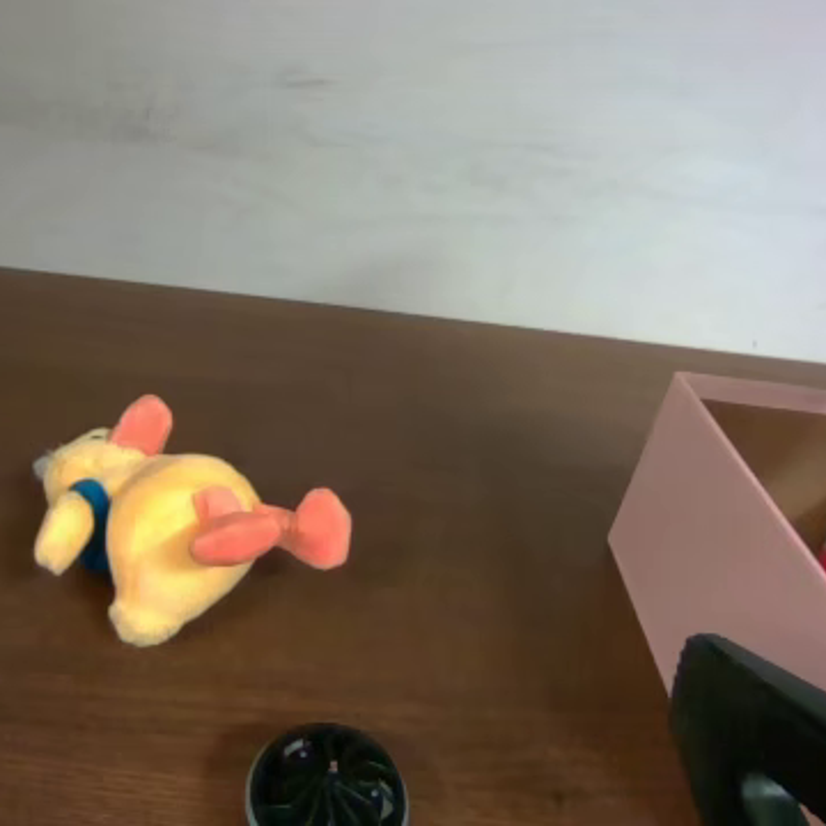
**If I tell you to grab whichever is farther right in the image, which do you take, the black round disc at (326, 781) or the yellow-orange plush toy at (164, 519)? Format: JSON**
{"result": "the black round disc"}

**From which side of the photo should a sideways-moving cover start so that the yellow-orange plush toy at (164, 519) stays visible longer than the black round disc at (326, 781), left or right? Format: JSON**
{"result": "right"}

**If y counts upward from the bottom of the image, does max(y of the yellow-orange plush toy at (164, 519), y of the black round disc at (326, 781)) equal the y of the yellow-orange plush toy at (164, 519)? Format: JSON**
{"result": "yes"}

